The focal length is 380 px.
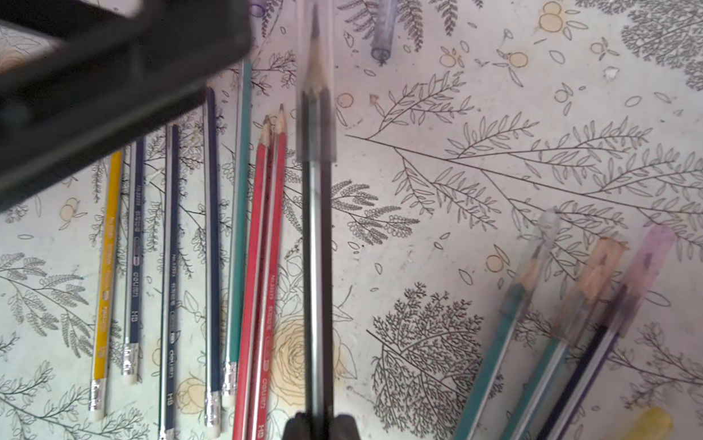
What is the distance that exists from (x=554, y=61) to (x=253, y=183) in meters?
0.16

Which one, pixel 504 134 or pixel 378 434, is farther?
pixel 504 134

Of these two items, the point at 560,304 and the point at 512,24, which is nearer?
the point at 560,304

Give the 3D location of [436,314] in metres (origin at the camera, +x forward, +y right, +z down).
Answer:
(0.181, 0.038, 0.041)

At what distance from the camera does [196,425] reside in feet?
0.59

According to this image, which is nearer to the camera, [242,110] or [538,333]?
[538,333]

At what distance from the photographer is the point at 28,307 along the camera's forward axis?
20.2cm

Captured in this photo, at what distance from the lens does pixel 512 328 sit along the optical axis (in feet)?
0.56

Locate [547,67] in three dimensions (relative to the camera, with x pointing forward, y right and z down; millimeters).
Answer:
(201, 96, -70)

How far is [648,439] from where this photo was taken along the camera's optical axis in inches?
6.25

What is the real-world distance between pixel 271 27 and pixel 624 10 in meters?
0.18

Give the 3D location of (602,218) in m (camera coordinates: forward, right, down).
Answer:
(0.183, 0.112, -0.001)

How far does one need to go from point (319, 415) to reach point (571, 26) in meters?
0.21

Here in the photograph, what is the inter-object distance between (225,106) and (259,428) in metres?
0.16

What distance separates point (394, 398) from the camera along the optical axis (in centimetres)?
17.5

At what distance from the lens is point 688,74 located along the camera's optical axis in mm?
193

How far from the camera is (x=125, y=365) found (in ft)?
0.60

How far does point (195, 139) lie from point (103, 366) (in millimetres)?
123

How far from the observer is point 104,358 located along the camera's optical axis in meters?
0.19

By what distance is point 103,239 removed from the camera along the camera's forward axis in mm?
198
